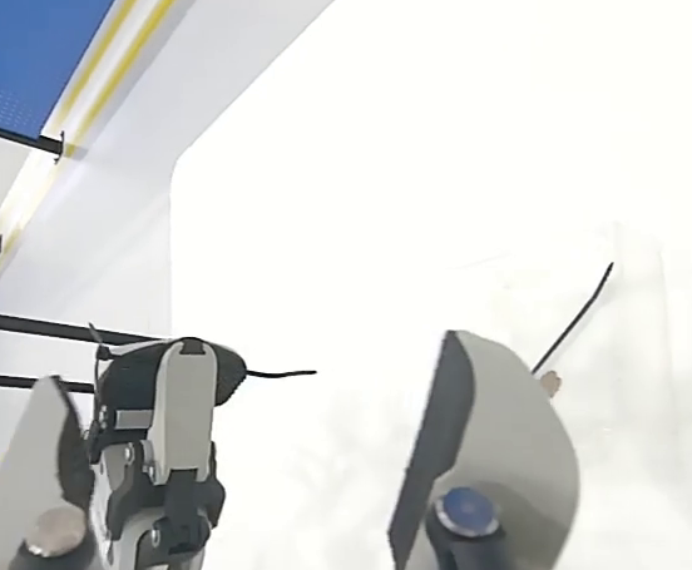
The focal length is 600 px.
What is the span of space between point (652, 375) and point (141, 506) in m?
0.245

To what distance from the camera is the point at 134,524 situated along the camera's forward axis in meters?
0.219

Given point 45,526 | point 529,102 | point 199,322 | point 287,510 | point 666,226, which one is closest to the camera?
point 45,526

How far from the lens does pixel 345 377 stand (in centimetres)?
45.3

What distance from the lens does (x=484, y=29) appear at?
1.402 feet

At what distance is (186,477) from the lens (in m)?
0.217

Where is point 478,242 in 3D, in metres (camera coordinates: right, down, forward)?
(0.078, -0.018, 0.393)

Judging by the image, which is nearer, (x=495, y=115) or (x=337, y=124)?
(x=495, y=115)

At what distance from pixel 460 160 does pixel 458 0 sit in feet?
0.405

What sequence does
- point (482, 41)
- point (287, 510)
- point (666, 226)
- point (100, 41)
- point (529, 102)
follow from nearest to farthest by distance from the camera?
point (666, 226) < point (529, 102) < point (482, 41) < point (287, 510) < point (100, 41)

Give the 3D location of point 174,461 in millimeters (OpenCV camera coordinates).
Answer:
(-66, 71, 213)

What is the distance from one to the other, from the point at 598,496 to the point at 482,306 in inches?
4.95

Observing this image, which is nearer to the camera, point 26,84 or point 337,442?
point 337,442

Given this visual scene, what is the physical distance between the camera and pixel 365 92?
19.95 inches

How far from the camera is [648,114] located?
33.3cm

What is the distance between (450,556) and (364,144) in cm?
44.0

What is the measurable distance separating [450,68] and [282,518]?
36.4 centimetres

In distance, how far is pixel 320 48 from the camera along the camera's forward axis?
22.39 inches

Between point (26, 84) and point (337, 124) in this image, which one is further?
point (26, 84)

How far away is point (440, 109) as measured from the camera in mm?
442

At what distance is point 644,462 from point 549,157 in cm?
17.5

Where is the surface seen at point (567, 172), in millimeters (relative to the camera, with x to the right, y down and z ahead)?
(120, -56, 360)

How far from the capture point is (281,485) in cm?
48.1
